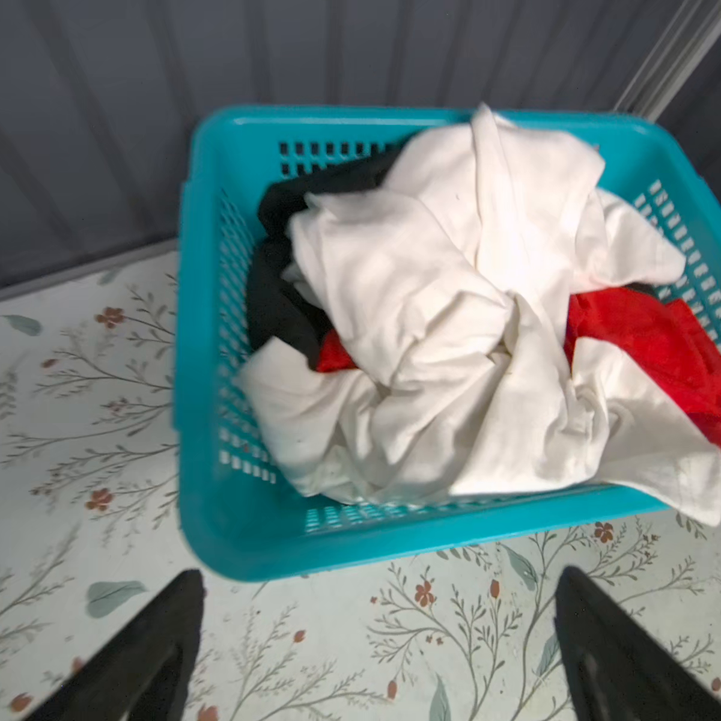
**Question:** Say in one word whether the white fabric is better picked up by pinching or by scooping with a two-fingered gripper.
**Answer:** Pinching

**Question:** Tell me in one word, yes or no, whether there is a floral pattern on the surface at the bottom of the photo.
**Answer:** Yes

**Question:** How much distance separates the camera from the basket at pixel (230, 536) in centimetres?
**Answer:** approximately 16.9 cm

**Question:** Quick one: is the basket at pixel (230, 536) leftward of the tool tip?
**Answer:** yes

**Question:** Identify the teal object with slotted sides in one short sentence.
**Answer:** It is a plastic laundry basket.

